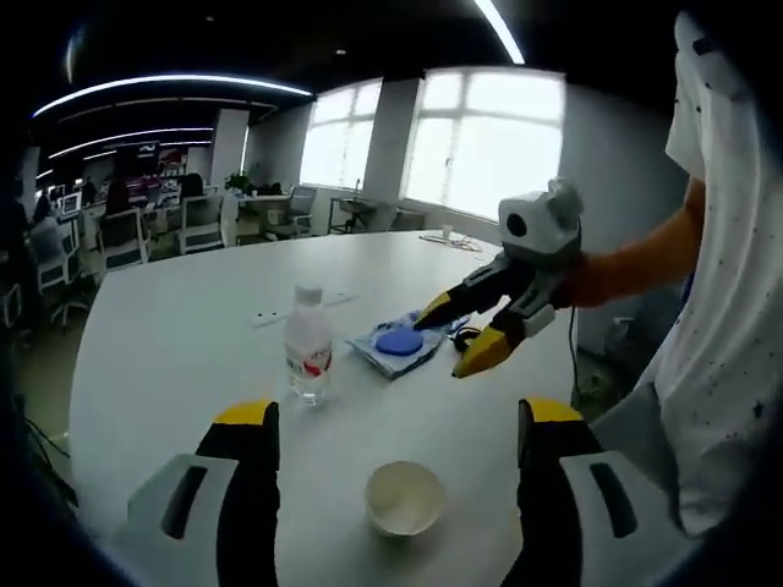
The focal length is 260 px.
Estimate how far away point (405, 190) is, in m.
2.996
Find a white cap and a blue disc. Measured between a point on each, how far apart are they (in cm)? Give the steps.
White cap: pixel (306, 294), depth ≈ 26.5 cm
Blue disc: pixel (404, 341), depth ≈ 49.2 cm
Offset in the image plane ≈ 14.6 cm
Depth offset = 49.2 − 26.5 = 22.7 cm
Distance = √(offset in the image plane² + depth offset²) = √(14.6² + 22.7²) = 27.0 cm
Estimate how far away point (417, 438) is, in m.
0.304
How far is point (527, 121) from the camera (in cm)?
191.9
